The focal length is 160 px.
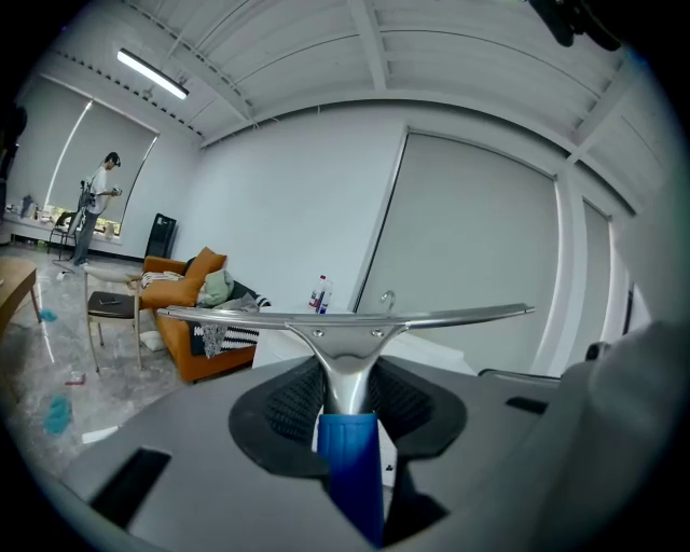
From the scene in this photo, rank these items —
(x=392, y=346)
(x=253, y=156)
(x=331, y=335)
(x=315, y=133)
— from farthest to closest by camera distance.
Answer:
(x=253, y=156) → (x=315, y=133) → (x=392, y=346) → (x=331, y=335)

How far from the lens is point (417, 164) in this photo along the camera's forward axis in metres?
1.17

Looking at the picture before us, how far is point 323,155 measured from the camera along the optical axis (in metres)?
1.28

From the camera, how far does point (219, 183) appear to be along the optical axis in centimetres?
185.3

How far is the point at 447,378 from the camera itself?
61mm

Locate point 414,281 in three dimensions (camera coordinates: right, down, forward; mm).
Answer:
(486, 44, 1087)

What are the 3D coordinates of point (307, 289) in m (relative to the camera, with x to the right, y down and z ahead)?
(-0.271, 0.101, 1.162)

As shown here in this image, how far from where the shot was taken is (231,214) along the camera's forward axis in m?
1.61

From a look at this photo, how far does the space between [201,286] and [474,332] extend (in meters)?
2.21

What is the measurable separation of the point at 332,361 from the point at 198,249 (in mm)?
2638

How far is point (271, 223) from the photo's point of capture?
1.36m

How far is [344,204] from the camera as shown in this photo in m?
1.15

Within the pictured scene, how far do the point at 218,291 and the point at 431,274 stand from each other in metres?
1.70

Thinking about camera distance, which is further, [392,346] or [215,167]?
[215,167]

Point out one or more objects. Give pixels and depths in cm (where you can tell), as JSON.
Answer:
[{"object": "blue handle", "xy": [350, 464]}, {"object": "blade", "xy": [345, 320], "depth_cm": 12.4}]

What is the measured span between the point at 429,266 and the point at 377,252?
1.275 ft

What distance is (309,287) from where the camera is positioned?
1.16 meters

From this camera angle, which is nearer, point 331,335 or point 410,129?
point 331,335
